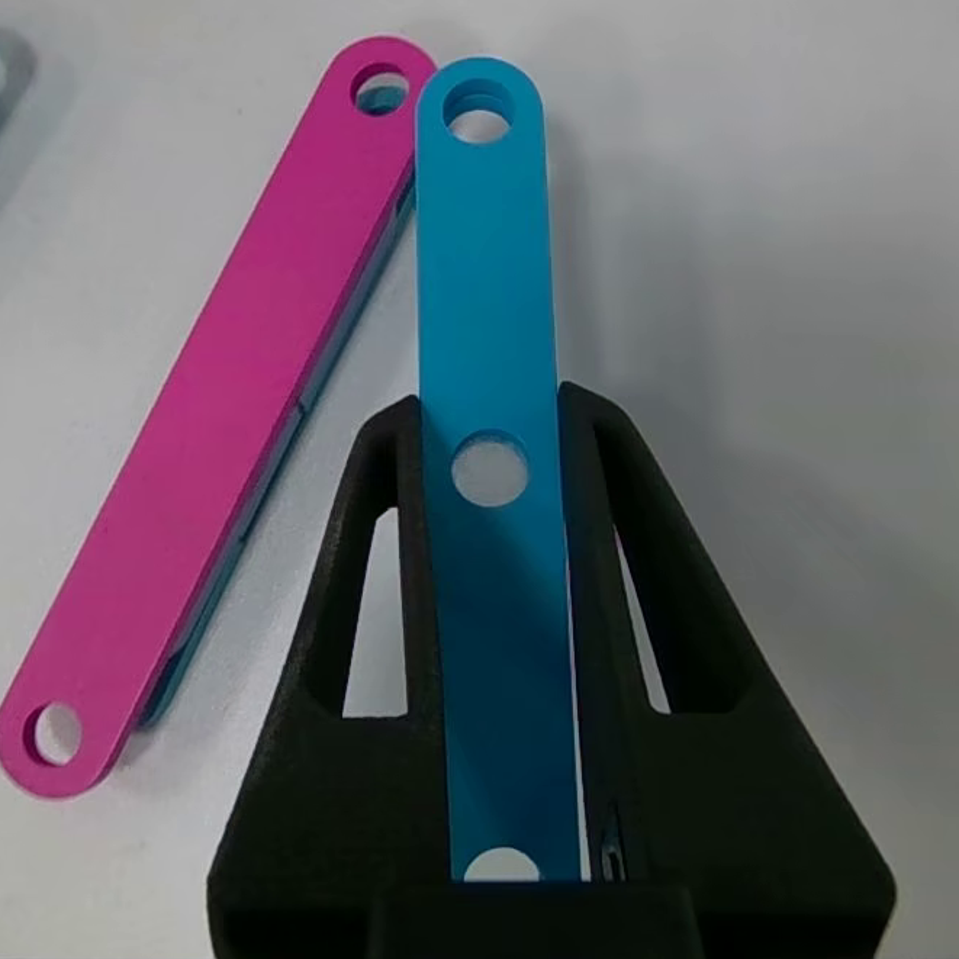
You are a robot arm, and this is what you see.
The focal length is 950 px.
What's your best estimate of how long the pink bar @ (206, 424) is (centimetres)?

12.9 centimetres

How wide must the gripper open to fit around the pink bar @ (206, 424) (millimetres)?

20 millimetres

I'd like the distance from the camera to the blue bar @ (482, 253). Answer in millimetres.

129 millimetres

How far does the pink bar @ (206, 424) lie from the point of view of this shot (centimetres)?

14.5 centimetres

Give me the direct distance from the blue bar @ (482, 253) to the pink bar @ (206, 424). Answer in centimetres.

5.0 centimetres

